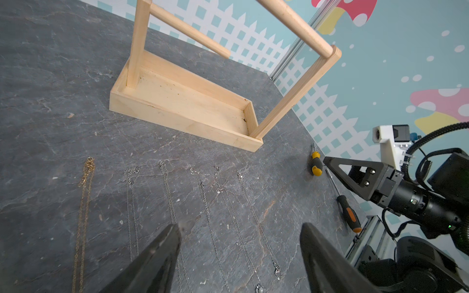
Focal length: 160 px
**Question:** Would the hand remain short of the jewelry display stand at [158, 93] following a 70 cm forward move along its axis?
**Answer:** No

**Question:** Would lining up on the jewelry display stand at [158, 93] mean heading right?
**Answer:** No

